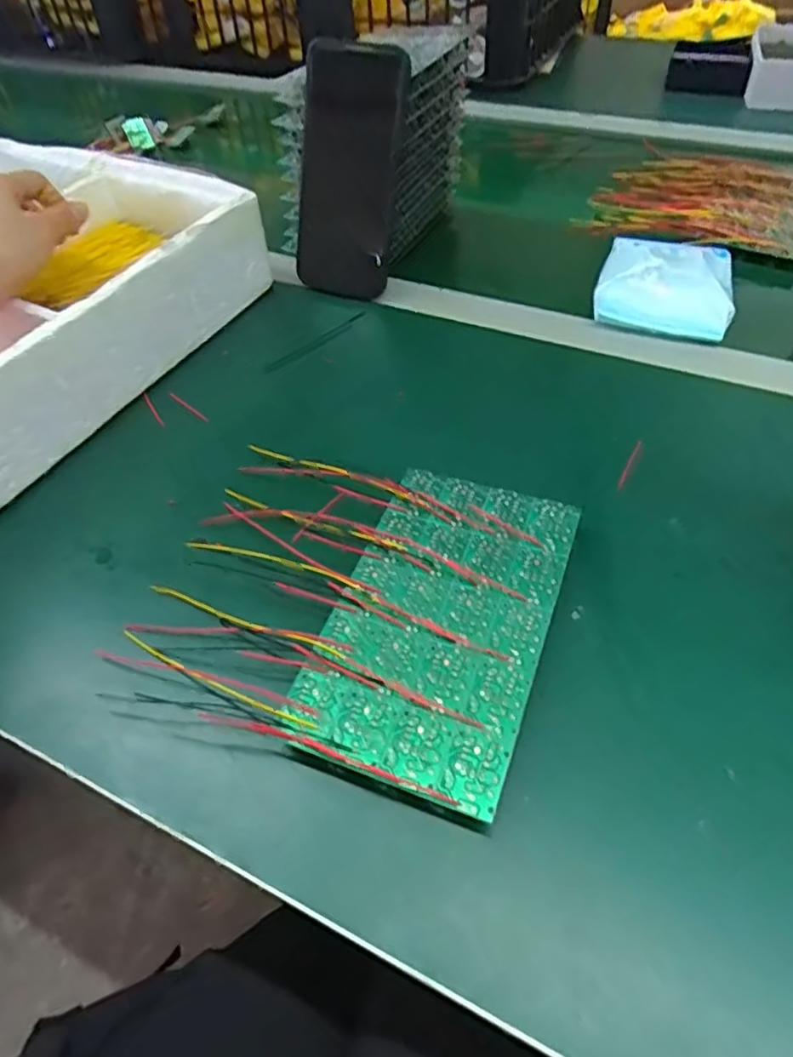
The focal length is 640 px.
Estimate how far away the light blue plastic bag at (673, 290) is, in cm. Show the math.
Edges: (593, 290), (735, 307)
Physical size ≈ 11.0 cm
Size in the image = sqrt((735 - 593)^2 + (307 - 290)^2) = 143 px
Distance = focal length * physical size / size in the image = 640 * 11.0 / 143 = 49.2 cm
